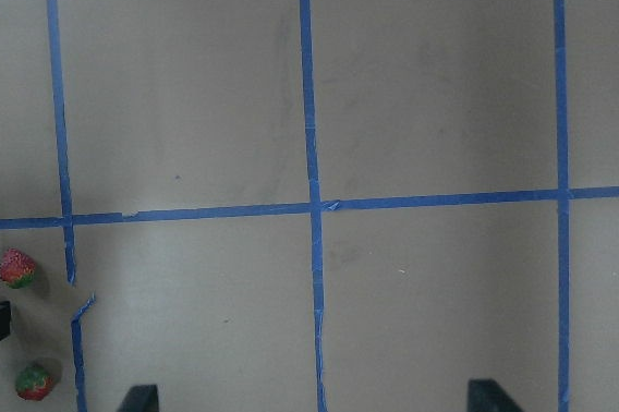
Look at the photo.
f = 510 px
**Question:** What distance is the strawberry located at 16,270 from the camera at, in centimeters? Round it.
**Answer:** 49 cm or so.

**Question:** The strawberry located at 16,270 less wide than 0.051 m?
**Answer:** Yes.

